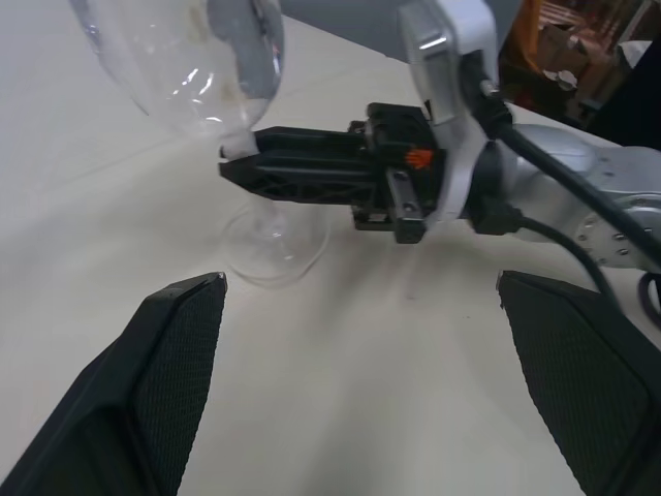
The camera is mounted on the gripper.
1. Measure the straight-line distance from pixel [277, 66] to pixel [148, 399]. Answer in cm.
It's about 14.9 centimetres.
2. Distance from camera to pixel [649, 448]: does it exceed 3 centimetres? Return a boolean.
true
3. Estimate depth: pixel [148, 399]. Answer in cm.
The camera is 6.2 centimetres from pixel [148, 399].
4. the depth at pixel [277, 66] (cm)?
Pixel [277, 66] sits about 17.1 centimetres away.
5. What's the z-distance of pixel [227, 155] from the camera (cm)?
It's 19.0 centimetres away.
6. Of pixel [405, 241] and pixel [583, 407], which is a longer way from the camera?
That would be pixel [405, 241].
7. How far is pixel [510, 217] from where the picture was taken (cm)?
Approximately 20.4 centimetres.
